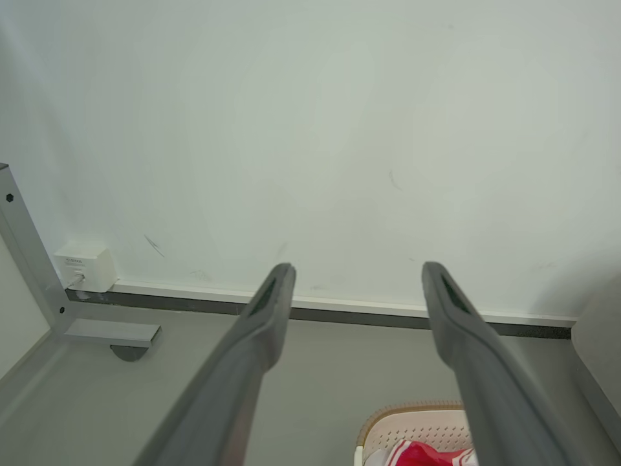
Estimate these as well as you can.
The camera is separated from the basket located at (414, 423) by 0.44 metres.
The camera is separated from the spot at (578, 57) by 0.45 metres.
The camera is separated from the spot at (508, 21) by 0.44 metres.
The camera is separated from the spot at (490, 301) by 0.70 metres.
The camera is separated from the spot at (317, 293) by 0.74 metres.
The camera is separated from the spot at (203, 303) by 0.78 metres.
